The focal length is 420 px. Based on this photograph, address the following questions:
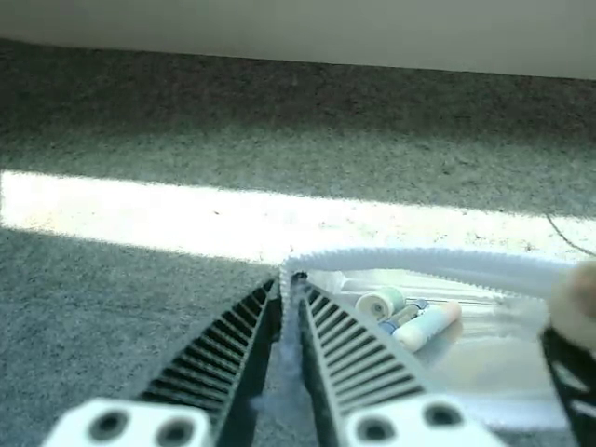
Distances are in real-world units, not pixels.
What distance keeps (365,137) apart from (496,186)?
98 mm

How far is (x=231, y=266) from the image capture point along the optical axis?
0.268m

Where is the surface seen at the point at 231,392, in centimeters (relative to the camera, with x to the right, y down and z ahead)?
(-1.4, 3.5, 8.8)

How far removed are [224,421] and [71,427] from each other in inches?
1.03

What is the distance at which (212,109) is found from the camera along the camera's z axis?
12.42 inches

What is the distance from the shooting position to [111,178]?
11.45 inches

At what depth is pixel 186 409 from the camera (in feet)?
0.270

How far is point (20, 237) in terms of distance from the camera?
273 millimetres

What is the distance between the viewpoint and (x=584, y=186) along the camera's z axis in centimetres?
29.6

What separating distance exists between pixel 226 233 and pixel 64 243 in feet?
0.339

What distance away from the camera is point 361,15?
1.165 ft

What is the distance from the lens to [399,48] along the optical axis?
0.342m

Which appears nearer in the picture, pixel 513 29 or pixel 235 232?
pixel 235 232

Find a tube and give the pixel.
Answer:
(425, 326)

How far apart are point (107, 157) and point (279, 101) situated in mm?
131

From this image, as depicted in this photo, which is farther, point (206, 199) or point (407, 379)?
point (206, 199)

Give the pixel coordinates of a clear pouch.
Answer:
(438, 264)

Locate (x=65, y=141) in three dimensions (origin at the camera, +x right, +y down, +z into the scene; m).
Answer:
(-0.168, -0.059, 0.302)

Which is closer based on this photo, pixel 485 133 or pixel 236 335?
pixel 236 335
